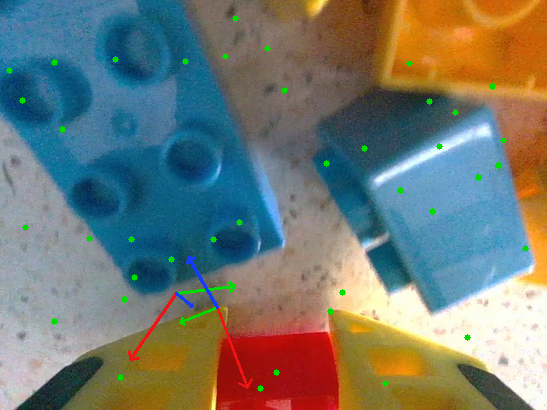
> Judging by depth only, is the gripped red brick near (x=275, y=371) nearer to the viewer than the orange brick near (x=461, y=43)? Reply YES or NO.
NO
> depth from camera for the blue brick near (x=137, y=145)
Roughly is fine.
roughly 0.05 meters
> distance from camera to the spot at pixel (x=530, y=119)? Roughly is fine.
roughly 0.08 meters
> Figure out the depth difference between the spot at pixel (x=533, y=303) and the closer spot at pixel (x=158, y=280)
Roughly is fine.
roughly 0.04 meters
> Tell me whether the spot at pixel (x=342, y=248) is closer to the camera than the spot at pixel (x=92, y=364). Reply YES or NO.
NO
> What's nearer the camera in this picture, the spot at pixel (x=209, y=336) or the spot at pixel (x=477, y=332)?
the spot at pixel (x=209, y=336)
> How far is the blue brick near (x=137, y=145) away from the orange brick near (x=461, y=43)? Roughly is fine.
roughly 0.05 meters
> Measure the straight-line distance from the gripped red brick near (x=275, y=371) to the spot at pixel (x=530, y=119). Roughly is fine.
roughly 0.09 meters
